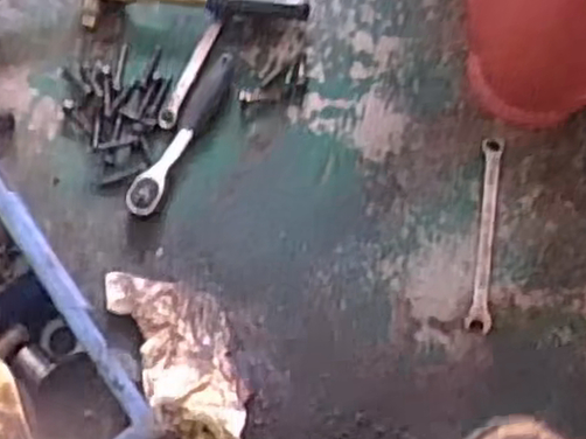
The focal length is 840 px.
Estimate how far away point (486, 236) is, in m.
0.646
